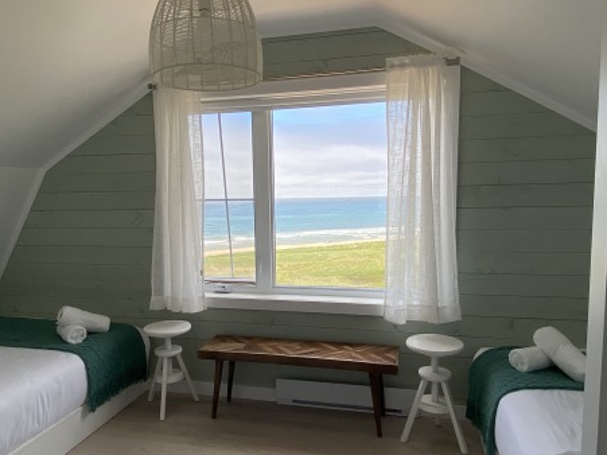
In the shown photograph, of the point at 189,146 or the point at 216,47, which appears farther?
the point at 189,146

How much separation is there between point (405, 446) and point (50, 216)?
277 cm

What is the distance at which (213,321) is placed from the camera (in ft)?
9.91

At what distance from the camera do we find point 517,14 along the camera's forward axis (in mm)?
1830

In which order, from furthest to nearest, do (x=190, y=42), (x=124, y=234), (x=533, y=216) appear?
(x=124, y=234) → (x=533, y=216) → (x=190, y=42)

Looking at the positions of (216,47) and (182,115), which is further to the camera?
(182,115)

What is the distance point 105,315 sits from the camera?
10.4ft

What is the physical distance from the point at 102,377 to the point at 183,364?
1.73ft

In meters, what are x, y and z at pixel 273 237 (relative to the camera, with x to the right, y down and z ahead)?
(-0.20, 0.07, 3.06)

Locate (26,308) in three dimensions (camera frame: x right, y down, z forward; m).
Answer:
(-2.09, 0.61, 3.33)

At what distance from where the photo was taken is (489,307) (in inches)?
106

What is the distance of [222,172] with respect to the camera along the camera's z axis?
306cm

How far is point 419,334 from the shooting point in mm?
2721

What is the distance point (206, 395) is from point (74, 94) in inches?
81.6

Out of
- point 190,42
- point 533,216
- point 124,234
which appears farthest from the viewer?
point 124,234

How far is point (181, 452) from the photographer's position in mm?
2387

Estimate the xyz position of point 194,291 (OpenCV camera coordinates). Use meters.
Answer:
(-0.68, 0.40, 2.83)

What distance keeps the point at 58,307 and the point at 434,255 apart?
2670 mm

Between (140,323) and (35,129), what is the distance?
4.67 feet

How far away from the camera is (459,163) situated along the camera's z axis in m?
2.64

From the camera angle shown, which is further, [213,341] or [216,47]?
[213,341]

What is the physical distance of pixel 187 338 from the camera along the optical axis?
121 inches

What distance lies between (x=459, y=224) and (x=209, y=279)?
168cm
